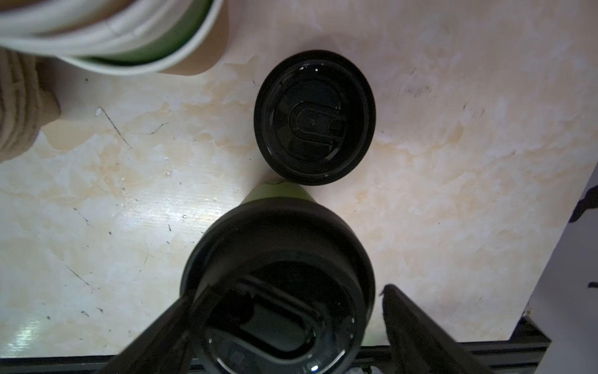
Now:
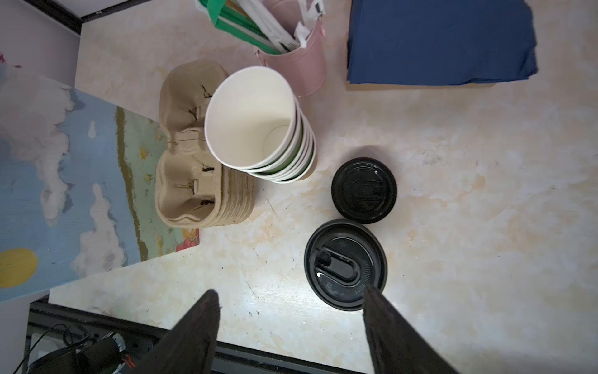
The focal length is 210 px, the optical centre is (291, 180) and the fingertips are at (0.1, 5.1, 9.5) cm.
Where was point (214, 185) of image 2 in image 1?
out of view
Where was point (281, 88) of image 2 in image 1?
out of view
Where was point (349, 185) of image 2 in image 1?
[289, 107]
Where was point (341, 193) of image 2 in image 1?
[271, 120]
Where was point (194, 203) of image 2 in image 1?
out of view
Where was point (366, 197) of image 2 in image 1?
[314, 136]
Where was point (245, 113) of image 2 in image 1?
out of view
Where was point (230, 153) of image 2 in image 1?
out of view
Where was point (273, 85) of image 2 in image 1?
out of view
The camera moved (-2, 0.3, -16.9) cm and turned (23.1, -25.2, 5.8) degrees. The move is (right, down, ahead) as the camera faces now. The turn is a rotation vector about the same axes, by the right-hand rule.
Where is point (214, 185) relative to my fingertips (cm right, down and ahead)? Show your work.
Same point in image 1: out of view, so can't triangulate
Depth by eye ≈ 26.6 cm
Right of the camera = (x - centre x) · depth / focal length = (214 - 291) · 26.6 / 210 = -9.8 cm
Down from the camera = (y - centre y) · depth / focal length = (185 - 180) · 26.6 / 210 = 0.6 cm
Offset = (right, down, depth) - fingertips = (-9.8, 0.6, 26.6) - (0.1, 5.1, 9.5) = (-9.9, -4.5, 17.1) cm
Would the fingertips close on that exact spot? no
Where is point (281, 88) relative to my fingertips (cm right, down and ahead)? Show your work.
Same point in image 1: out of view, so can't triangulate
Depth by eye ≈ 19.1 cm
Right of the camera ≈ -0.9 cm
Down from the camera ≈ -7.8 cm
Offset = (right, down, depth) - fingertips = (-0.9, -7.8, 19.1) - (0.1, 5.1, 9.5) = (-1.0, -12.9, 9.6) cm
Would the fingertips close on that exact spot? no
